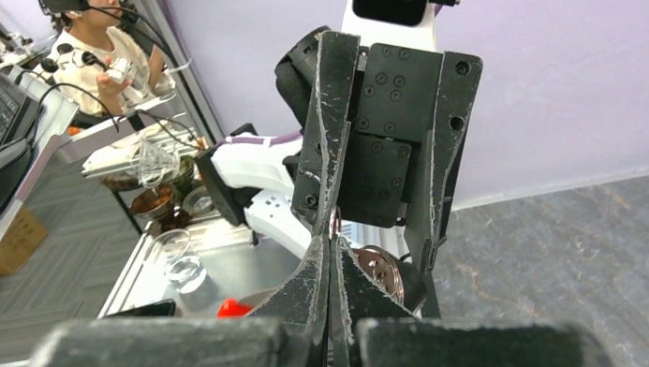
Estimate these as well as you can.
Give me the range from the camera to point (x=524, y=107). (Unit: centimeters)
About 67.8 cm.
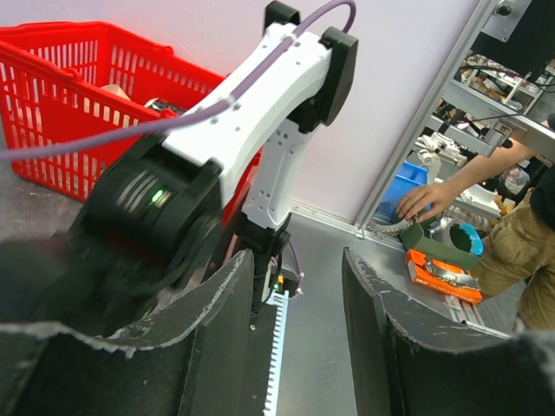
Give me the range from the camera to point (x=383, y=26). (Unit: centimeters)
About 74.2 cm.
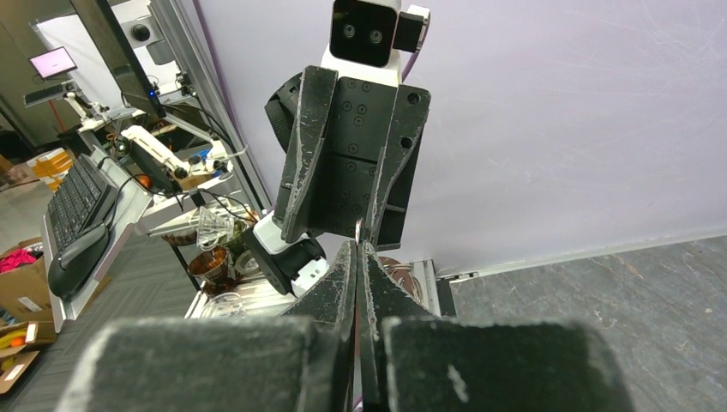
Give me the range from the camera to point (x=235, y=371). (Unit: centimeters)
About 3.1 cm.
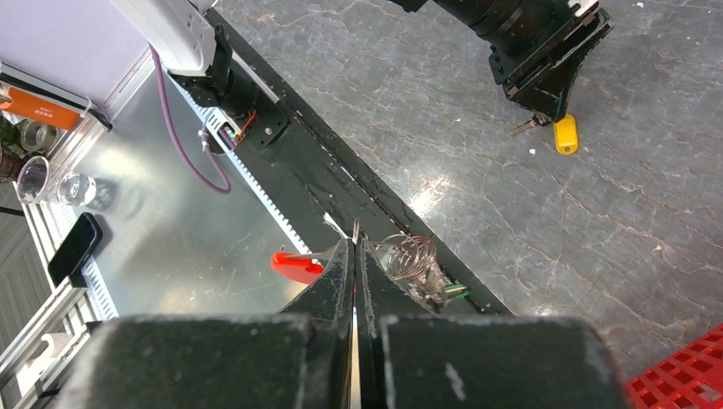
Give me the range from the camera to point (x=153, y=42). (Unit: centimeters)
About 41.8 cm.
